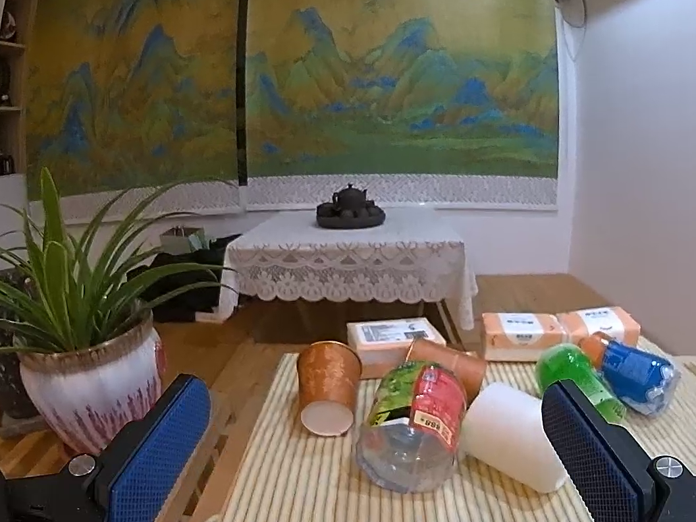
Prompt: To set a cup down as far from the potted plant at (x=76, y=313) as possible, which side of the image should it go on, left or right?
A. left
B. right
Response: B

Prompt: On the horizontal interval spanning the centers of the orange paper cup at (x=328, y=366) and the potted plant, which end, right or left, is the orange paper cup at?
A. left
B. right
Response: B

